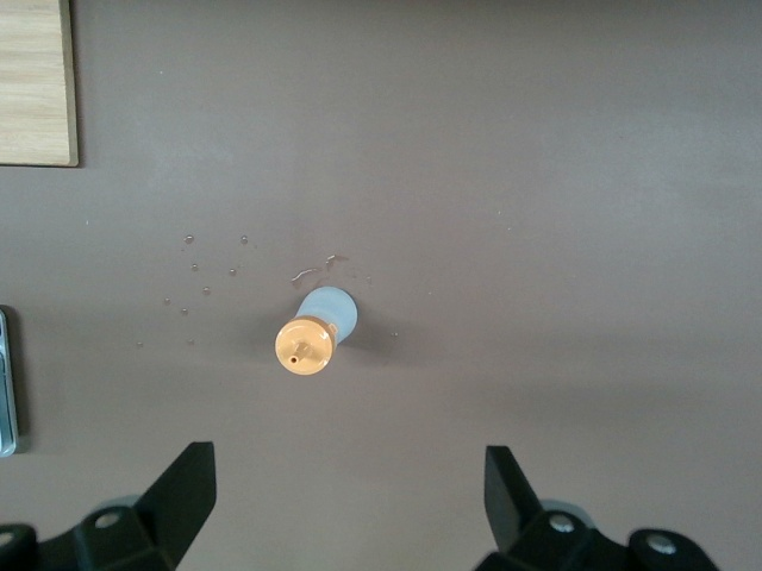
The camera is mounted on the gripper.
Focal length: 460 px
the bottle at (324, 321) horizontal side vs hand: Left
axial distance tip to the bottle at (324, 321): 0.277 meters
